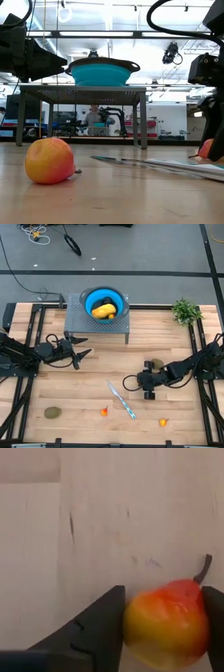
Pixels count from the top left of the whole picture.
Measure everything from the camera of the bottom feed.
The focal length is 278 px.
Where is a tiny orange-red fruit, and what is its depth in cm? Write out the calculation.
Location: (168, 624)
Edges: (125, 610), (205, 613)
Span in the image = sqrt((205 - 125)^2 + (613 - 610)^2) = 80 px
Physical span ≈ 2.7 cm
Depth = focal length * physical span / span in the image = 278 * 2.7 / 80 = 9.4 cm
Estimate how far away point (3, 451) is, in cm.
12.3
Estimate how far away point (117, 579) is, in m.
0.12
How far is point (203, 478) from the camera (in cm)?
12.7
